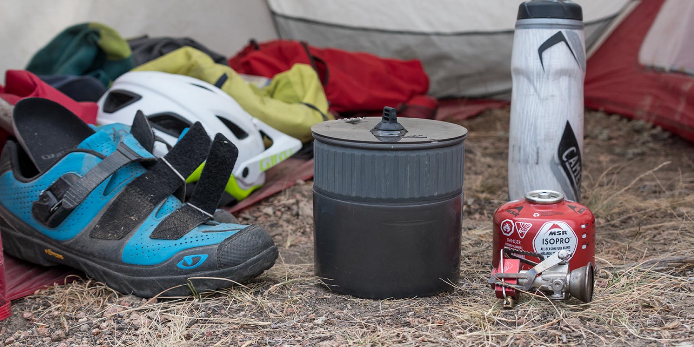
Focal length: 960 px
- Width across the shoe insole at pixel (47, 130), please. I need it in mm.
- 73 mm
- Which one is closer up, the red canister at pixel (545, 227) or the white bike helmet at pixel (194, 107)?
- the red canister
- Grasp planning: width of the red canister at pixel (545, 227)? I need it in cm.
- 9.1 cm
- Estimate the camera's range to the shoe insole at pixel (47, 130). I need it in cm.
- 95.6 cm
